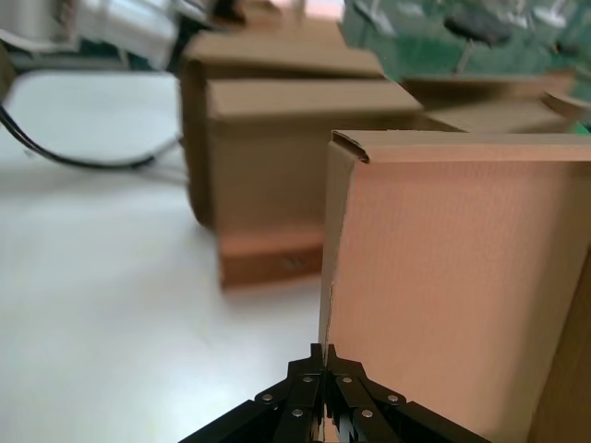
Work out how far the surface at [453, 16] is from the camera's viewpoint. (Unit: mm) 1701
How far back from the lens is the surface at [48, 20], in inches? 14.4
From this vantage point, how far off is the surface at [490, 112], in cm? 34.9
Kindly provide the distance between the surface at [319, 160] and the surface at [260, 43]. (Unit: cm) 14.1
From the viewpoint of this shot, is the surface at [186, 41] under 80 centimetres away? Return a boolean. True
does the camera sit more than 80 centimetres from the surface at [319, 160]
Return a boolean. False
